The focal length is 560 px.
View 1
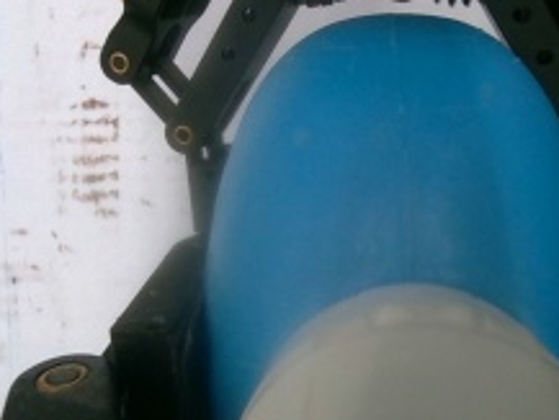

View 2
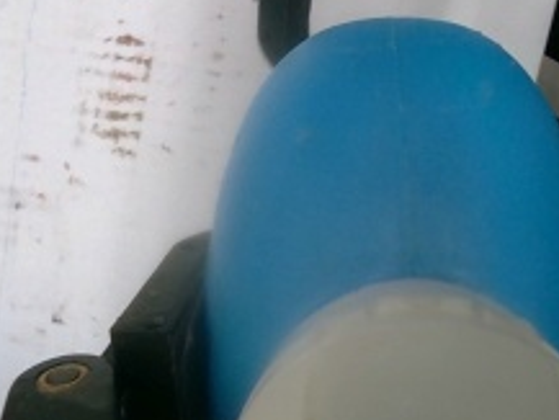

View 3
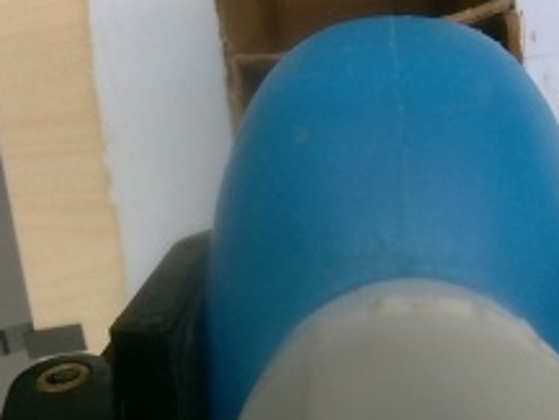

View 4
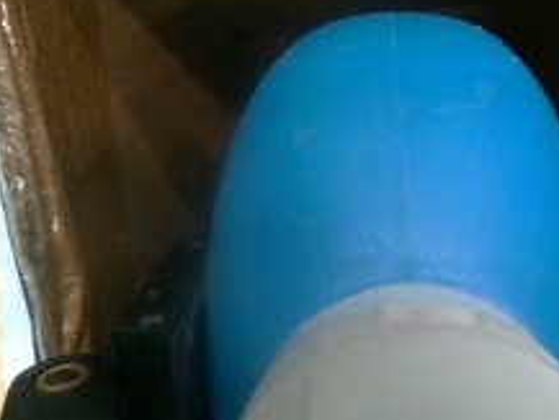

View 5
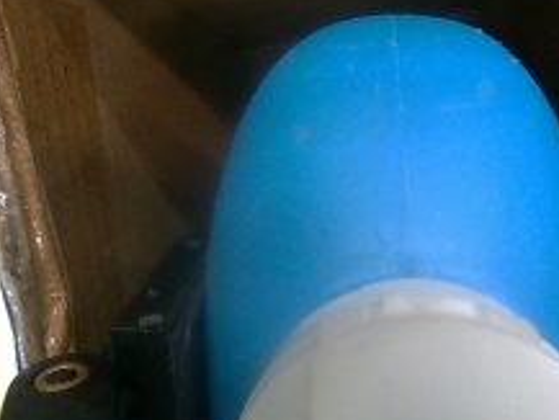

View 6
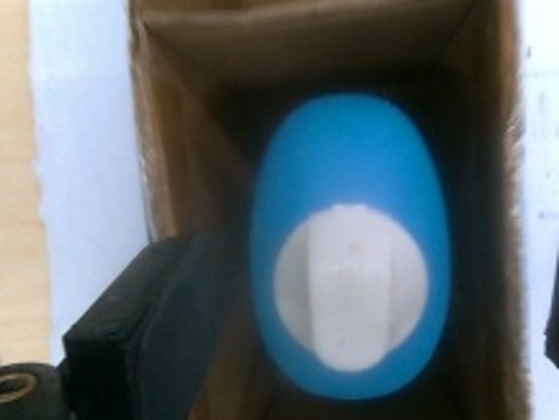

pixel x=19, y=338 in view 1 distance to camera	37.5 centimeters
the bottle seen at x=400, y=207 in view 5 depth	6.4 centimeters
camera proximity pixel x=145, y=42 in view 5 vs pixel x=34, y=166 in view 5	pixel x=34, y=166 in view 5
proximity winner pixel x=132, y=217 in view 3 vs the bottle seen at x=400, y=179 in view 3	the bottle seen at x=400, y=179 in view 3
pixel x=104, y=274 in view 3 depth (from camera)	41.1 centimeters
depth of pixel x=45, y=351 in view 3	42.4 centimeters
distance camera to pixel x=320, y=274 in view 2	6.7 centimeters
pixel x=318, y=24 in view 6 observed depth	15.9 centimeters
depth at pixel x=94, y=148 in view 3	40.2 centimeters
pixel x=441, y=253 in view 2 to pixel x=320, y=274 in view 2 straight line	1.5 centimeters
